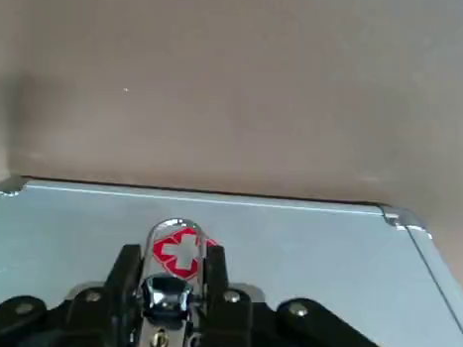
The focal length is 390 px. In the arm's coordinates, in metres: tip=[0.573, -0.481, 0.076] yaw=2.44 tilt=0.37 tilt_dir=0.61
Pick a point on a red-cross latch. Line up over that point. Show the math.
Red-cross latch: at (176, 254)
Spot straight below the gripper: (175, 260)
Gap right in the picture: about -0.001 m
Gap up in the picture: about -0.001 m
Picture right, in the arm's axes = (cos(yaw), sin(yaw)) = (cos(2.44), sin(2.44)) = (-0.764, 0.645)
Picture up, in the arm's axes = (-sin(yaw), cos(yaw)) = (-0.645, -0.764)
Move = gap right * picture right + gap up * picture up = -0.001 * (-0.764, 0.645) + (-0.001) * (-0.645, -0.764) = (0.001, 0.000) m
Goal = tip + move = (0.573, -0.481) + (0.001, 0.000) = (0.574, -0.481) m
Length of the move = sqrt(0.001^2 + 0.000^2) = 0.001 m
Lined up before the move (within 0.02 m)? 0.001 < 0.02, so yes
